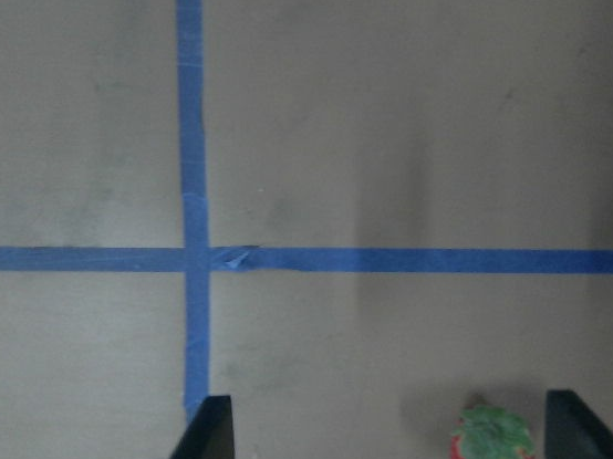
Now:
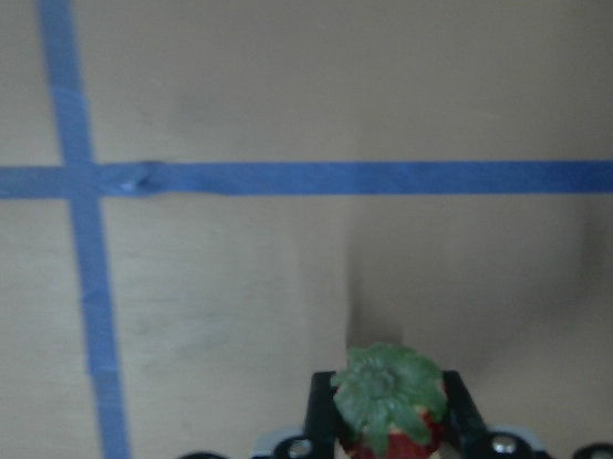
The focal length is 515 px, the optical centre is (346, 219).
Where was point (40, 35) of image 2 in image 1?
[176, 153]
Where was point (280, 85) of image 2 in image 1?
[349, 194]
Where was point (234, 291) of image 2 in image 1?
[304, 343]
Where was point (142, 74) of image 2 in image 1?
[249, 183]
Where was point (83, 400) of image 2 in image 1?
[178, 428]
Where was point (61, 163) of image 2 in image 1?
[183, 245]
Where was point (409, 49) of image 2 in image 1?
[442, 172]
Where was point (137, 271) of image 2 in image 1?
[232, 327]
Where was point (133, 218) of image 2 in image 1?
[232, 287]
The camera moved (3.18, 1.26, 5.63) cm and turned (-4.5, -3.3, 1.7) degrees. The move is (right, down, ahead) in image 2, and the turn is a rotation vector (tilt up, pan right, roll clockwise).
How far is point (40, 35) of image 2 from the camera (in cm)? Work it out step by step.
Match in image 1: (176, 153)
Lens distortion: small
Without the rotation = (176, 153) rotated by (4.5, 3.3, -1.7) degrees = (204, 118)
Shift in x = 204 - 40 = 164 px
Pixels from centre = 204 - 346 = -142 px
Depth = (focal length * move right - pixels from centre * move ahead) / shift = (515 * 3.18 - (-142) * 5.63) / 164 = (1637.7 - (-799.46)) / 164 = 2437.16 / 164 = 14.9 cm
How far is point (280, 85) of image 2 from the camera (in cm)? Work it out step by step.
Match in image 1: (349, 194)
Lens distortion: small
Without the rotation = (349, 194) rotated by (4.5, 3.3, -1.7) degrees = (377, 153)
Shift in x = 377 - 280 = 97 px
Pixels from centre = 377 - 346 = 31 px
Depth = (focal length * move right - pixels from centre * move ahead) / shift = (515 * 3.18 - 31 * 5.63) / 97 = (1637.7 - 174.53) / 97 = 1463.17 / 97 = 15.1 cm
